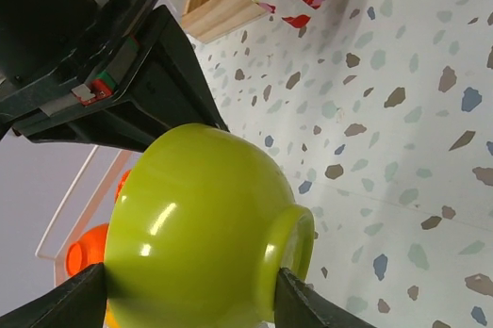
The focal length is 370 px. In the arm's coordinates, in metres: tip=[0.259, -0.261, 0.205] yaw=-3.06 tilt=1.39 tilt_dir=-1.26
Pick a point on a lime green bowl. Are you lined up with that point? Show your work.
Lime green bowl: at (207, 222)
Spot straight below the gripper: (190, 274)
Offset right in the image ~ 0.026 m
Offset up in the image ~ 0.011 m
Image right, in the arm's axes = (cos(yaw), sin(yaw)) = (cos(-3.06), sin(-3.06)) = (-0.997, -0.082)
Image up, in the arm's axes = (-sin(yaw), cos(yaw)) = (0.082, -0.997)
Move = offset right * image right + offset up * image up = 0.026 * (-0.997, -0.082) + 0.011 * (0.082, -0.997) = (-0.025, -0.013) m
Target = tip + move = (0.259, -0.261) + (-0.025, -0.013) = (0.234, -0.274) m
Length of the move = sqrt((-0.025)**2 + (-0.013)**2) = 0.028 m
Lined up (within 0.02 m)? 0.028 >= 0.02, so no
